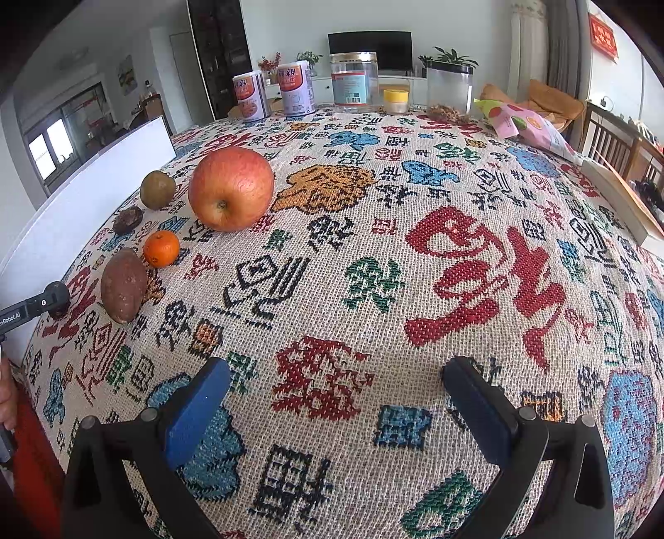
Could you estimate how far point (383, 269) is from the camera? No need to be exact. around 0.15 metres
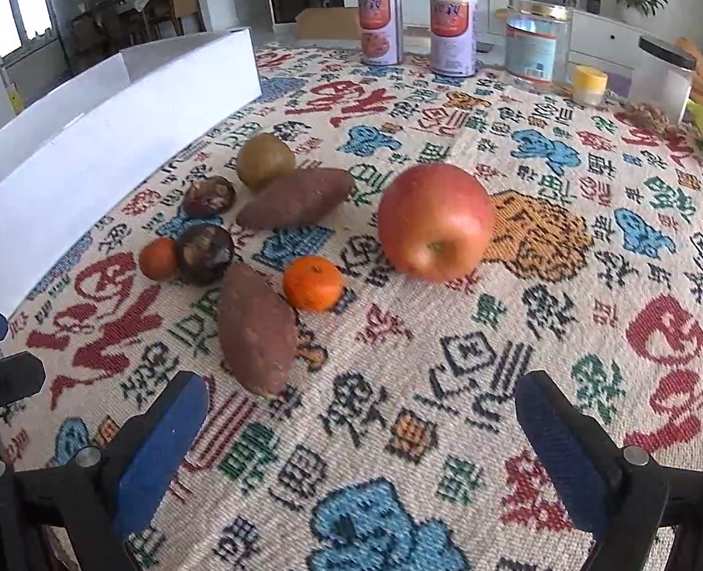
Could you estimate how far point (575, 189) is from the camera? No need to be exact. around 0.28 metres
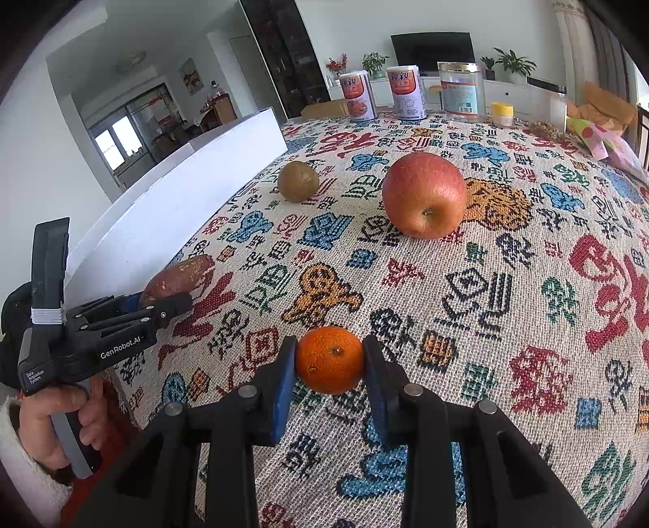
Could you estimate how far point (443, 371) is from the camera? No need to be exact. around 0.12 metres
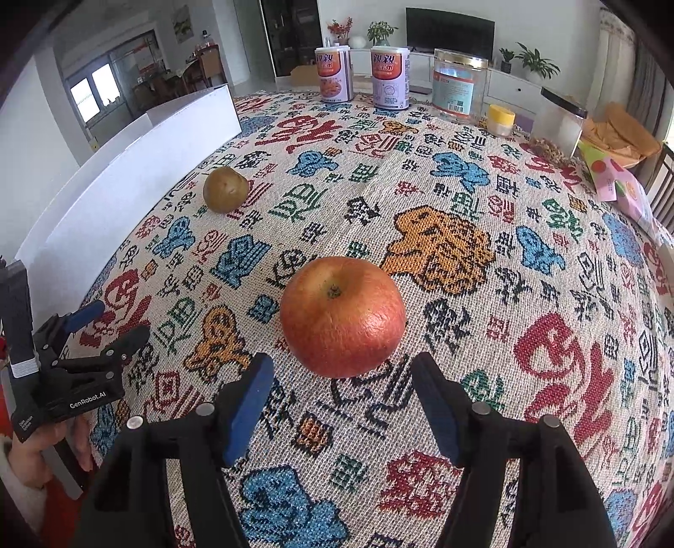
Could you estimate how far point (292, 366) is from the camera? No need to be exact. around 0.16 metres
